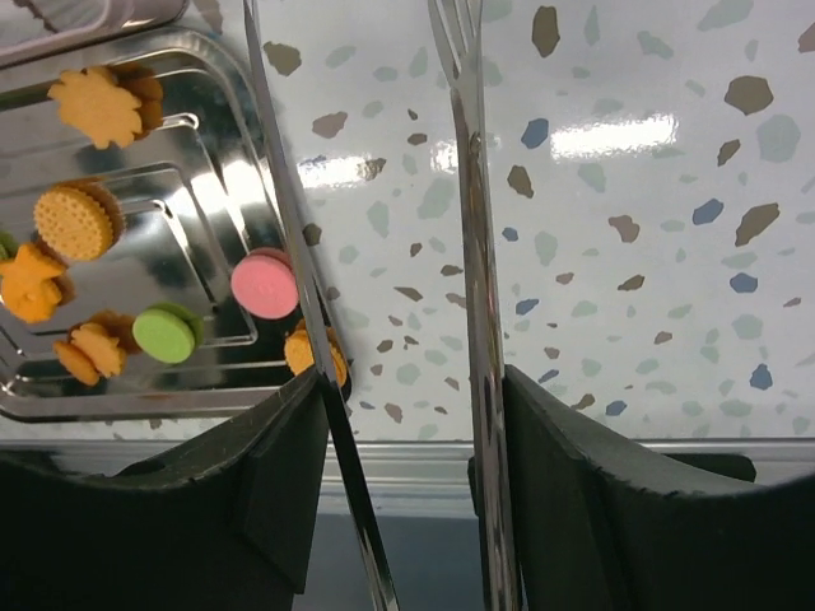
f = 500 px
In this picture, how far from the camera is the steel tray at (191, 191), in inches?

That's 11.8 inches.

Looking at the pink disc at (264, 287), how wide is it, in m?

I'd put it at 0.045 meters.

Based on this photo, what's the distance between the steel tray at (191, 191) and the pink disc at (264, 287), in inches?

~2.8 inches

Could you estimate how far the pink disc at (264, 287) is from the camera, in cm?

32.1 centimeters from the camera.

